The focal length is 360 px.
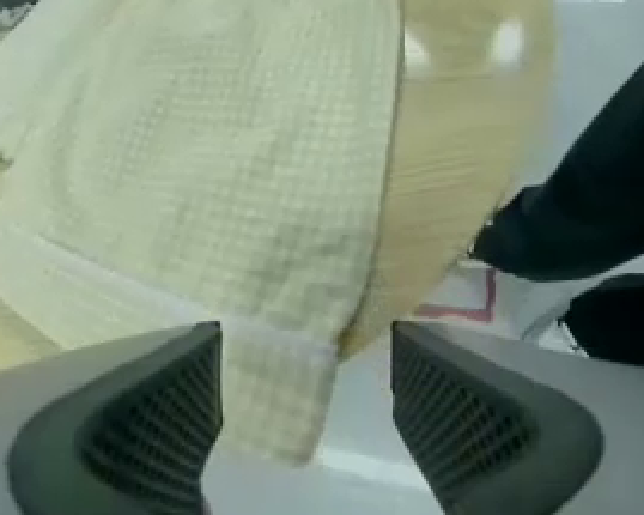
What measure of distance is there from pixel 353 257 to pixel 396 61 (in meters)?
0.094

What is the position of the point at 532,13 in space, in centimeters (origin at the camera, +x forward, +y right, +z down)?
(13.7, 11.0, -11.4)

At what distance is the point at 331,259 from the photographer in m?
0.139

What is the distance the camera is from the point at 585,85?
0.860 metres

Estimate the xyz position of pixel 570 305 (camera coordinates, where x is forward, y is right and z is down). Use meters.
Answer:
(0.716, 0.527, 0.128)

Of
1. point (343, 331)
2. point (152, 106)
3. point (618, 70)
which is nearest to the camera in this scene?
point (343, 331)

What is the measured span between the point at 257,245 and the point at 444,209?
7.5cm

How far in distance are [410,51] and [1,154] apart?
314 mm

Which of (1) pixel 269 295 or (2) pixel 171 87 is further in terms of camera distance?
(2) pixel 171 87

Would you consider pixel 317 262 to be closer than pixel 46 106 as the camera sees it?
Yes

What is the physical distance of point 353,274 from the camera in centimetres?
13.6

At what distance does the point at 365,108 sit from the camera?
14.8 centimetres

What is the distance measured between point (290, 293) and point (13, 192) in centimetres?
21.9

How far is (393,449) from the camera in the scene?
2.672 feet

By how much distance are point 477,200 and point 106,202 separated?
182 mm

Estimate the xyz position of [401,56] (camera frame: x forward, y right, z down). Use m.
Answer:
(0.149, 0.039, -0.093)

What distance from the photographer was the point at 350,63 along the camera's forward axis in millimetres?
155

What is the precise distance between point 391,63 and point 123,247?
158mm

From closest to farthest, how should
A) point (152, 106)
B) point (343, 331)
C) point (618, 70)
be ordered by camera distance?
1. point (343, 331)
2. point (152, 106)
3. point (618, 70)

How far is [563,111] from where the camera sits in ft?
2.850

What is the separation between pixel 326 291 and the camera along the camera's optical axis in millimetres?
137

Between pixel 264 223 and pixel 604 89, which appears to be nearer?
pixel 264 223

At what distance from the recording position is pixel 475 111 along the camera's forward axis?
0.138 meters
